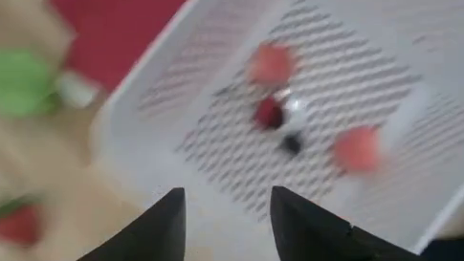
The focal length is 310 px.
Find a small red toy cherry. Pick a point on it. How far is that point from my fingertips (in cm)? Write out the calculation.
Where the fingertips would meet: pixel (229, 198), depth ≈ 10.9 cm
Small red toy cherry: pixel (356, 144), depth ≈ 20.6 cm
Forward = object depth − fingertip depth = 20.6 − 10.9 = 9.7 cm
Right of the fingertips ≈ 9.4 cm
Down from the fingertips ≈ -1.9 cm
Straight-line distance = √(forward² + right² + down²) = √(9.7² + 9.4² + (-1.9)²) = 13.6 cm
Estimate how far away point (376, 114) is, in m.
0.219
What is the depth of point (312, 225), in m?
0.075
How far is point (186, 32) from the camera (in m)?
0.166
